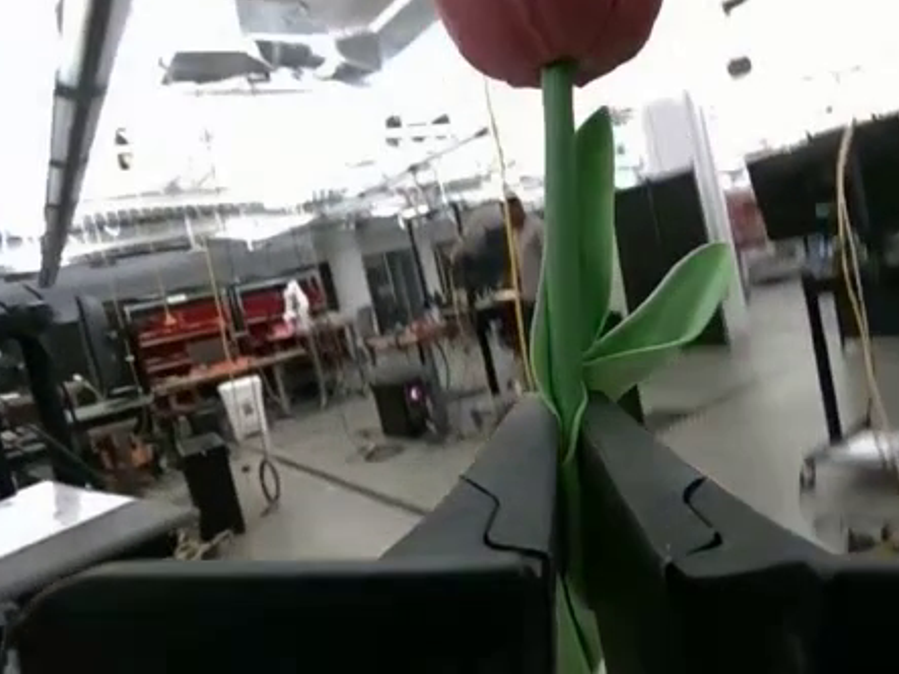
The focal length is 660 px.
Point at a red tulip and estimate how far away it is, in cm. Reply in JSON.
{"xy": [542, 3], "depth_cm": 9.5}
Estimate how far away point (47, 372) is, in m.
1.290
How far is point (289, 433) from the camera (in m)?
5.600
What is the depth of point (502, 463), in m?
0.078
